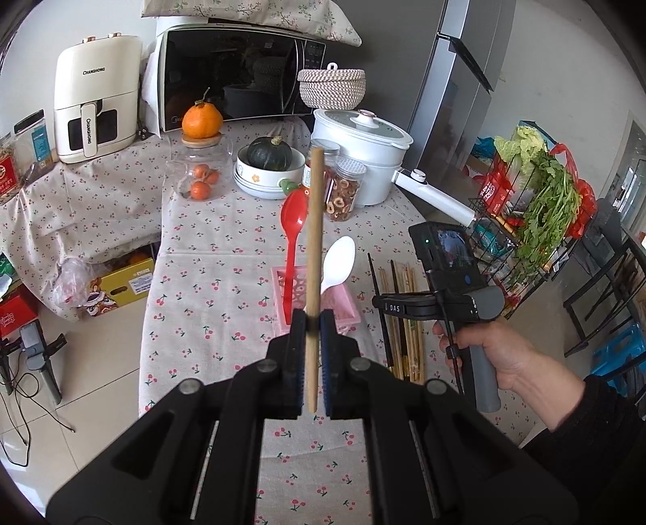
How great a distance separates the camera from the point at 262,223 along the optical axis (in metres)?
0.453

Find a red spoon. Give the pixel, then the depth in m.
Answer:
(294, 214), 0.241 m

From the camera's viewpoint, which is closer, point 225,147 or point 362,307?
point 362,307

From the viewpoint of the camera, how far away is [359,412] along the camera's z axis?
66 millimetres

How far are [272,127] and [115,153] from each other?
454 millimetres

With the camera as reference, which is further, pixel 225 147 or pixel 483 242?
pixel 483 242

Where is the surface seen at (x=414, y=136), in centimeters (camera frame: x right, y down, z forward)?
(31.0, -35.5, 64.6)

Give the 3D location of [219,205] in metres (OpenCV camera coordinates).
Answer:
(-0.183, -0.096, 0.464)

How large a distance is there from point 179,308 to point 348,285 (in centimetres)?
25.6

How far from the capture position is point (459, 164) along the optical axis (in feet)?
3.667

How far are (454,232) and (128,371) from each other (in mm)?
725

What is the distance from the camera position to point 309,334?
0.119 metres

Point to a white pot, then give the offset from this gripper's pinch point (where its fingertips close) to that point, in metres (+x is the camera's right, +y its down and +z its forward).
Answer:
[379,180], offset (0.144, -0.192, 0.373)

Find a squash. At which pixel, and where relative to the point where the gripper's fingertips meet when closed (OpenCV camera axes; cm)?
(269,154), offset (-8.5, -23.5, 33.6)

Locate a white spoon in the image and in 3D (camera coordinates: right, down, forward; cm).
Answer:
[339, 263], at (2.8, 0.9, 25.1)

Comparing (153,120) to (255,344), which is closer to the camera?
(255,344)

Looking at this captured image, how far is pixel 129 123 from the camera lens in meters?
0.406

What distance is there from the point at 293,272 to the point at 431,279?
5.50 inches

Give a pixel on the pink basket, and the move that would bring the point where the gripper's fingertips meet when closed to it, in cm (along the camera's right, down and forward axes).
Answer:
(349, 309), offset (3.7, 2.0, 10.8)

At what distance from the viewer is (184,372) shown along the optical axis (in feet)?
0.786

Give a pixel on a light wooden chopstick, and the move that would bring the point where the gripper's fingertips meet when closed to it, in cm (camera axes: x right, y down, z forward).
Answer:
[315, 226], offset (0.2, -4.8, -1.6)

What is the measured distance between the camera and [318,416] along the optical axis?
235 mm

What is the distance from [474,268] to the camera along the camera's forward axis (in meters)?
0.228
